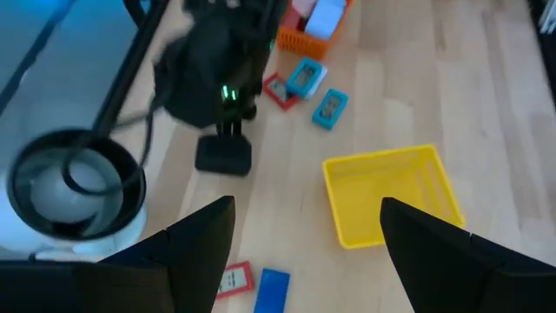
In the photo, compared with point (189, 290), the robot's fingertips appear higher.
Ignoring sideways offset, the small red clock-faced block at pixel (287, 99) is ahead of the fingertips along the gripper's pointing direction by 14 inches.
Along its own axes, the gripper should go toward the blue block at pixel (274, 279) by 1 inch left and 8 inches down.
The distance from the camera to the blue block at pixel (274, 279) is 14 inches.
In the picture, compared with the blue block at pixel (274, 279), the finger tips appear higher.
